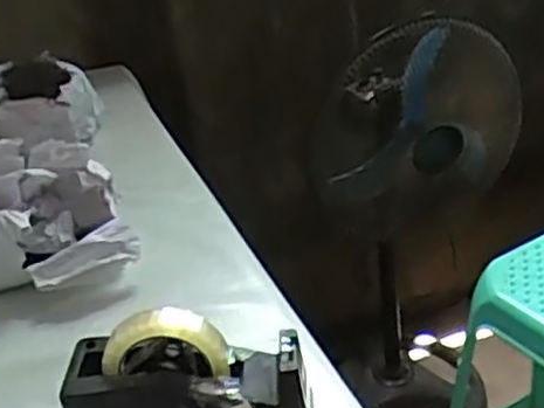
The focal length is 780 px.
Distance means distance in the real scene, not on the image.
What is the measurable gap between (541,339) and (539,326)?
0.065 ft

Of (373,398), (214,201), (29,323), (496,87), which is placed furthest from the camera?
(373,398)

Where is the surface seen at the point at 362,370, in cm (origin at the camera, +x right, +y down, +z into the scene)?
(21.7, 39.9, 186.7)

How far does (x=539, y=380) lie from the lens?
161.9 centimetres

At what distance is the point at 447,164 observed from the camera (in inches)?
59.08

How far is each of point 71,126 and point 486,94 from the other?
2.527 feet

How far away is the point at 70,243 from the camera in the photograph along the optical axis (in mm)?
915

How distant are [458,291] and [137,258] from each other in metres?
1.485

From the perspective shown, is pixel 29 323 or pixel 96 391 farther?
pixel 29 323

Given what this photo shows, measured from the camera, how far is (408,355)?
6.751 feet

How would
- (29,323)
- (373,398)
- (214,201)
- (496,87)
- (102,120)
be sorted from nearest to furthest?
(29,323)
(214,201)
(102,120)
(496,87)
(373,398)

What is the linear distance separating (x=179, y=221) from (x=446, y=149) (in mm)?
626

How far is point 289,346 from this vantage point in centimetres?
66.4

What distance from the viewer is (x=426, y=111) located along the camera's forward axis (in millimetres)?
1418

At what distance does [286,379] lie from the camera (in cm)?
63.5

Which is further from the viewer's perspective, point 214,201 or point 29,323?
point 214,201

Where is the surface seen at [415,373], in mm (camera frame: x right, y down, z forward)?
(347, 409, 1873)

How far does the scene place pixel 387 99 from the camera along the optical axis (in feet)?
4.953

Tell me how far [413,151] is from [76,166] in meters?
0.684

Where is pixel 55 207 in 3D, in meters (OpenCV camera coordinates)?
(-0.268, 0.004, 0.969)

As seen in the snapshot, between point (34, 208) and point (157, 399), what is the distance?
1.295 feet

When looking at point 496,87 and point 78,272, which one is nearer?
point 78,272

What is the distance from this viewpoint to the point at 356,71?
1.474m
